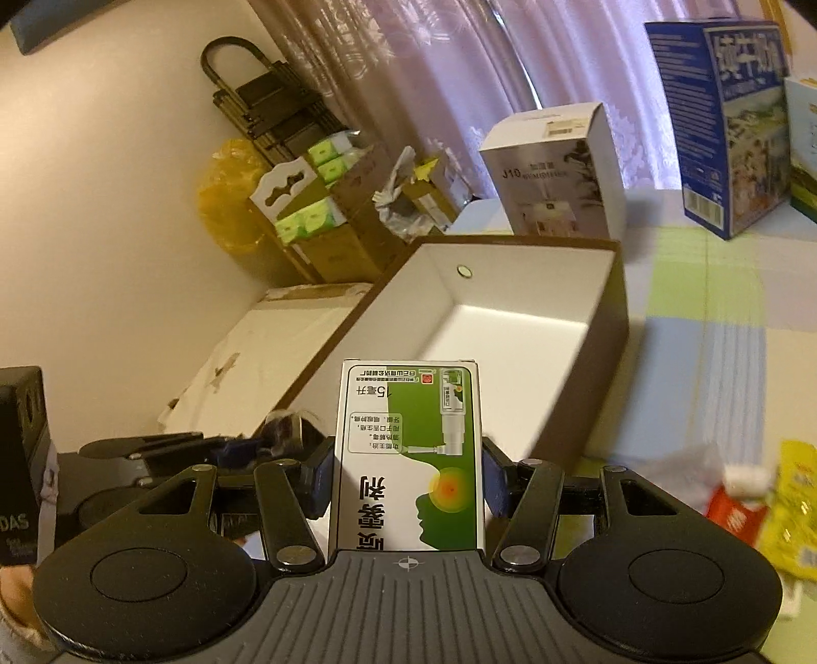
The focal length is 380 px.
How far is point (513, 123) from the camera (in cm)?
38.6
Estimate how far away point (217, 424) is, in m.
1.138
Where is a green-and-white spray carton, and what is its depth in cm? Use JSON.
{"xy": [409, 460], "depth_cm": 11.6}
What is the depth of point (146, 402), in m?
1.336
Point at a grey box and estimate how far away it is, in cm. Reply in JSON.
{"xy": [556, 167], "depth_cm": 35.0}
